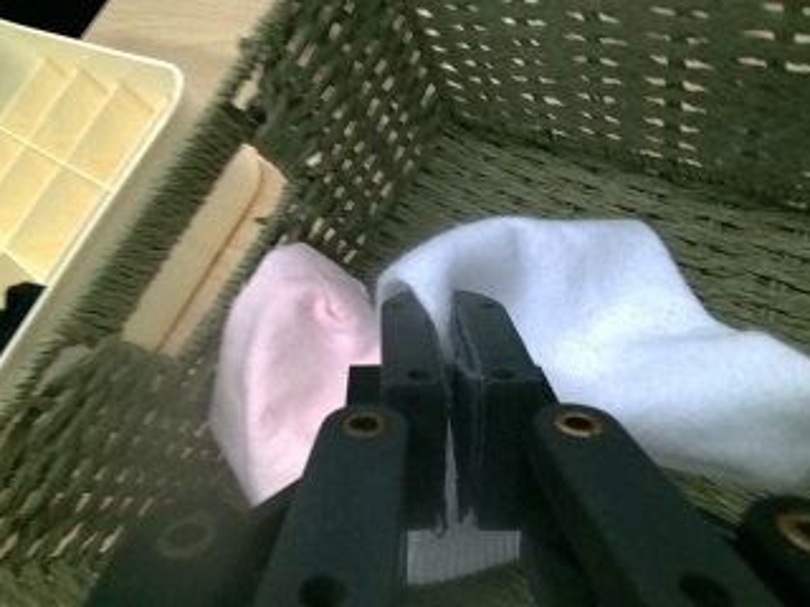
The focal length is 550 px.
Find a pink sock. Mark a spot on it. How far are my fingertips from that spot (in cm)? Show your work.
Where the fingertips would meet: at (432, 333), depth ≈ 11.2 cm
Pink sock: at (302, 322), depth ≈ 19.6 cm
Forward = object depth - fingertip depth = 19.6 - 11.2 = 8.4 cm
Right of the fingertips ≈ -3.9 cm
Down from the fingertips ≈ 0.1 cm
Distance = √(forward² + right² + down²) = √(8.4² + (-3.9)² + 0.1²) = 9.3 cm
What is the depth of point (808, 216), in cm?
19.2
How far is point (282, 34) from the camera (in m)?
0.183
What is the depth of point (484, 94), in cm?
24.8
